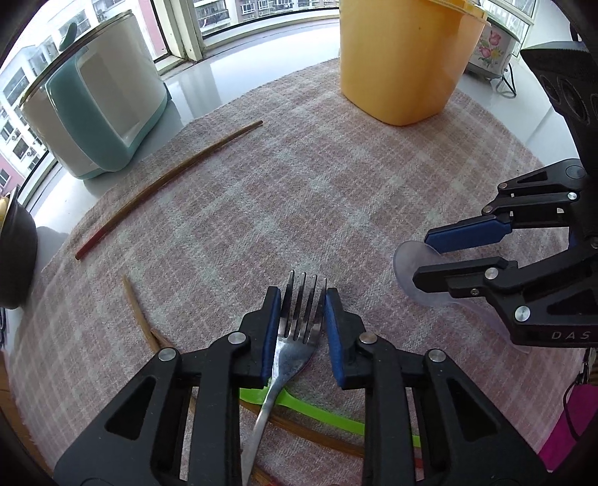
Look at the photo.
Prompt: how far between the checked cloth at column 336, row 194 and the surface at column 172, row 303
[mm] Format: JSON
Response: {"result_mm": 134}

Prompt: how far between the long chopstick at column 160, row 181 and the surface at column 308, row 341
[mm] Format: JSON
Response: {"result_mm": 166}

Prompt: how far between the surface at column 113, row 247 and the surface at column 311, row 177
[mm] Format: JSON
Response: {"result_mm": 173}

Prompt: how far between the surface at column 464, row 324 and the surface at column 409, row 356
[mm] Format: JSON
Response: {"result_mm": 86}

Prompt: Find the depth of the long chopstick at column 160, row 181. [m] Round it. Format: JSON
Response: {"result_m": 0.16}

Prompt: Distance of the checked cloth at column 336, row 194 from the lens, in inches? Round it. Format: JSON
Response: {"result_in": 6}

